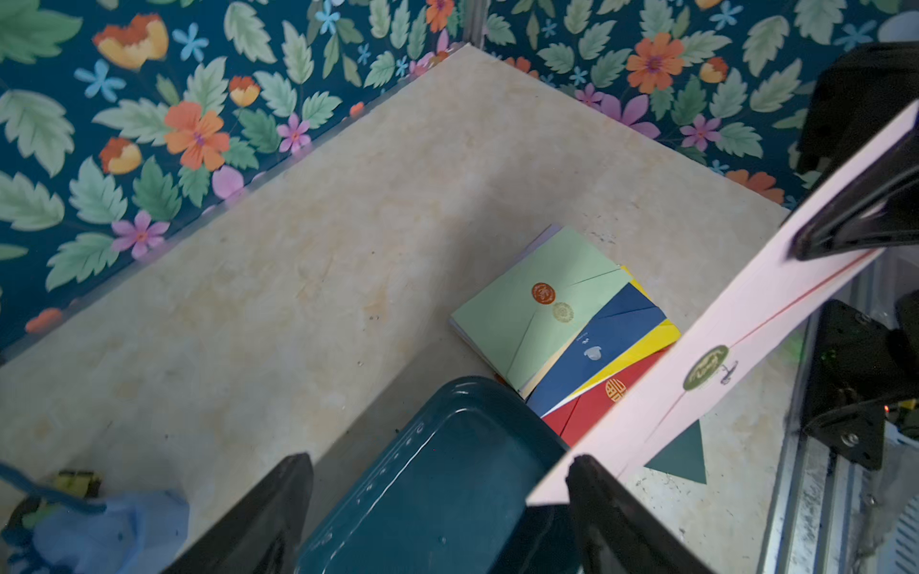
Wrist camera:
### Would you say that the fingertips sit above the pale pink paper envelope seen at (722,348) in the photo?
no

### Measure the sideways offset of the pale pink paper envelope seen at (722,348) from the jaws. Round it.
0.14 m to the right

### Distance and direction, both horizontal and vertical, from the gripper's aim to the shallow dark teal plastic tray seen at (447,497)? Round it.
0.00 m to the right / 0.22 m down

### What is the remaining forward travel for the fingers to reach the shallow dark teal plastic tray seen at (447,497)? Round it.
0.13 m

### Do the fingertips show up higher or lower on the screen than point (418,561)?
higher

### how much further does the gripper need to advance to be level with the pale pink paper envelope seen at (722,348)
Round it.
0.07 m

